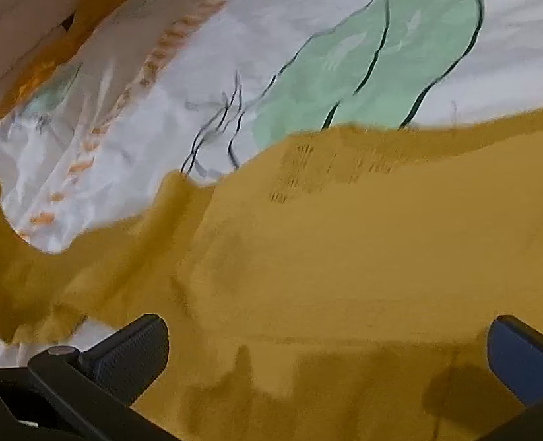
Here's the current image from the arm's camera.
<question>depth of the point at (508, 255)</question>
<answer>Around 16.7 centimetres</answer>
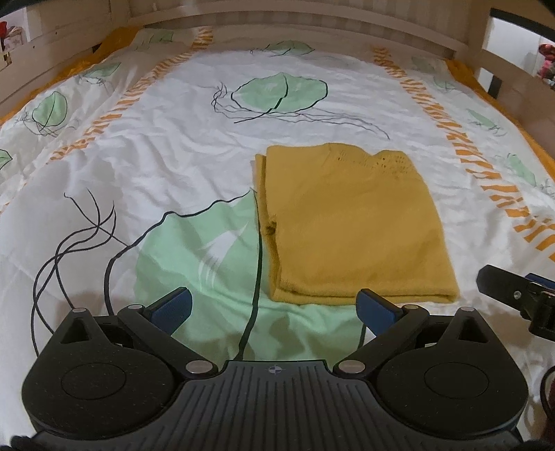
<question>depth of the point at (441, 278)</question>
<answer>Around 20.4 centimetres</answer>
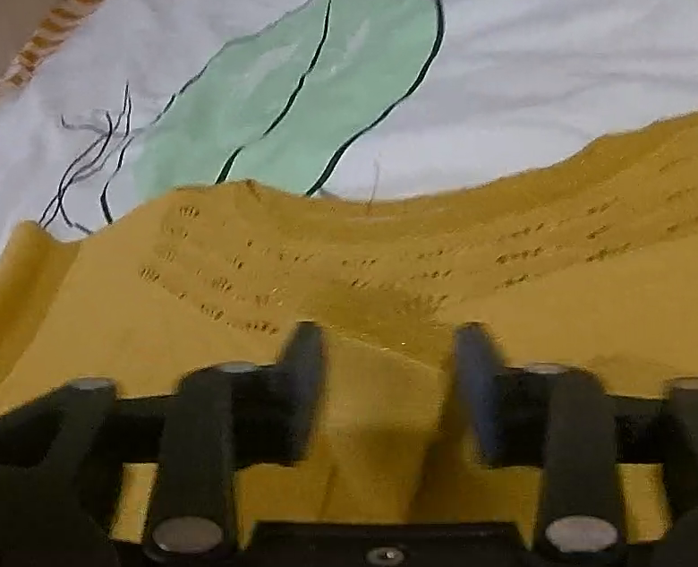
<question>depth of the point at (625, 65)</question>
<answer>Around 25.3 centimetres</answer>
